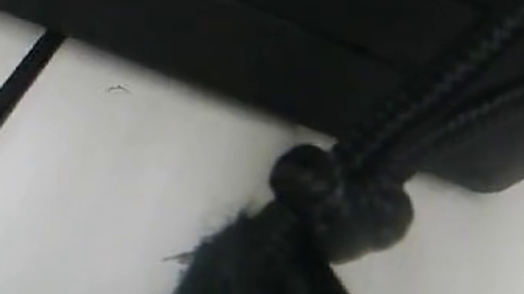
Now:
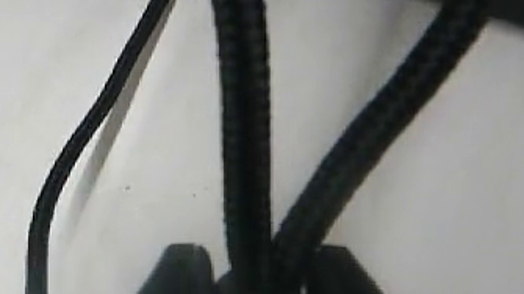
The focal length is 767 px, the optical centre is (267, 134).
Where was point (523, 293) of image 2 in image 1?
out of view
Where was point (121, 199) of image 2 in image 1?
out of view
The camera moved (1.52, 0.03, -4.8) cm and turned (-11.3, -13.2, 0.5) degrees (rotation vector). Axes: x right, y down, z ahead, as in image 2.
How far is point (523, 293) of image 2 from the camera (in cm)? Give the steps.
Match in image 1: out of view, so can't triangulate
Depth ≈ 31.6 cm
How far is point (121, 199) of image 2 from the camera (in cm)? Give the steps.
Match in image 1: out of view, so can't triangulate
Depth ≈ 31.9 cm
